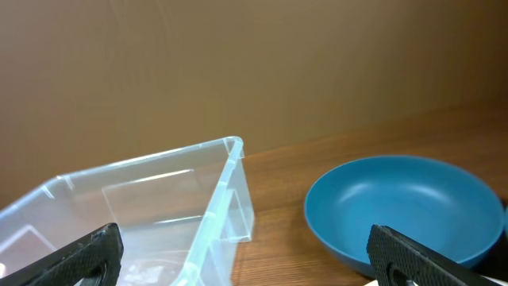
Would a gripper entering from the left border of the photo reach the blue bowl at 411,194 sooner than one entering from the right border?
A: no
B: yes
A
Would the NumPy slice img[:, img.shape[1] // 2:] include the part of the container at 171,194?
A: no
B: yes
A
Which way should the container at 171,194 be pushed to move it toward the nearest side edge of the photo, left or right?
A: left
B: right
A
